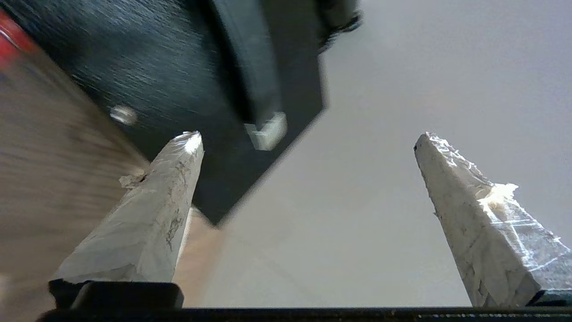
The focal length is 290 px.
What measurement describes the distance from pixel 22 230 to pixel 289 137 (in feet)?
0.863

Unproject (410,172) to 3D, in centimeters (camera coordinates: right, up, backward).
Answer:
(16.6, -1.5, -38.7)

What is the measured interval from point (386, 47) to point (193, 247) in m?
0.428

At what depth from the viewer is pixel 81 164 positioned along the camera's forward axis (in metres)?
0.283

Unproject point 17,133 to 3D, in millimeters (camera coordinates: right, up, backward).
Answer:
(-221, 23, -235)

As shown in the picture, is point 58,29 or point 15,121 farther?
point 15,121

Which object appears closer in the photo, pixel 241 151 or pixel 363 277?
pixel 241 151

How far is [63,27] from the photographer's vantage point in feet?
0.412

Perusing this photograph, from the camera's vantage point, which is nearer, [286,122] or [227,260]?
[286,122]

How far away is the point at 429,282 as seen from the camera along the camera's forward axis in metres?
0.360

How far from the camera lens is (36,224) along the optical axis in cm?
27.3

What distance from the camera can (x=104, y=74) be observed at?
144 mm

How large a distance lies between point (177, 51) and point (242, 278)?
409mm

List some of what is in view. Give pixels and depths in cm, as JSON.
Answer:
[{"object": "case", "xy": [170, 85], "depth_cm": 16.9}, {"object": "wood floor", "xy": [53, 169], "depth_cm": 26.6}]

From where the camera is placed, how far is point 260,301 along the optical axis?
1.515 feet

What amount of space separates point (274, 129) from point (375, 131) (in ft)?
0.729

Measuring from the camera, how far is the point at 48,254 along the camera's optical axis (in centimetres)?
29.2

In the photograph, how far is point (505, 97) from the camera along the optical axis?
1.189ft
